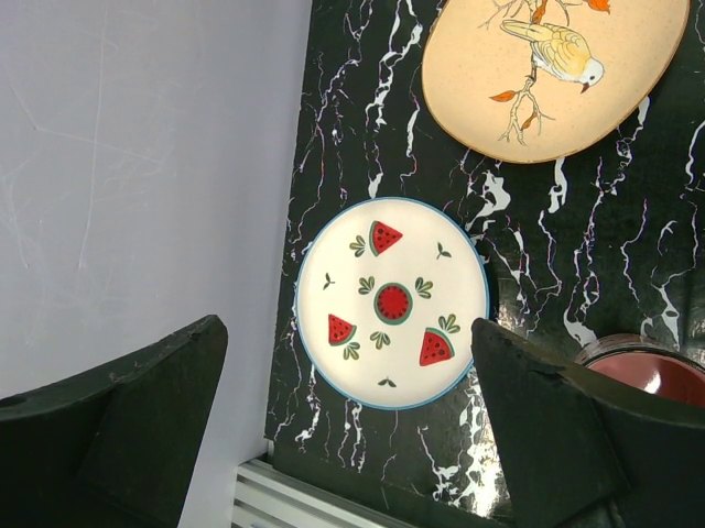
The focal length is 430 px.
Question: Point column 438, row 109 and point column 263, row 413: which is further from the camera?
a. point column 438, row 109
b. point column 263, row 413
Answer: b

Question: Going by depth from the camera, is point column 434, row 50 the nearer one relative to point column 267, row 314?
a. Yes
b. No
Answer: a

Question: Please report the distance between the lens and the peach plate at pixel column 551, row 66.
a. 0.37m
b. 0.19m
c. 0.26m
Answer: a

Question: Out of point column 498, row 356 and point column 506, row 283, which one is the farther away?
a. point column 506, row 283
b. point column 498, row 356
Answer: a

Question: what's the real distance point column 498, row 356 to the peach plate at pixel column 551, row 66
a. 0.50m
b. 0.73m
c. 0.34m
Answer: c

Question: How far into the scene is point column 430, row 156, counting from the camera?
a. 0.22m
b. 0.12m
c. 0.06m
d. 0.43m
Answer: d

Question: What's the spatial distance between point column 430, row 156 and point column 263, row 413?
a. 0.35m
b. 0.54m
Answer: a

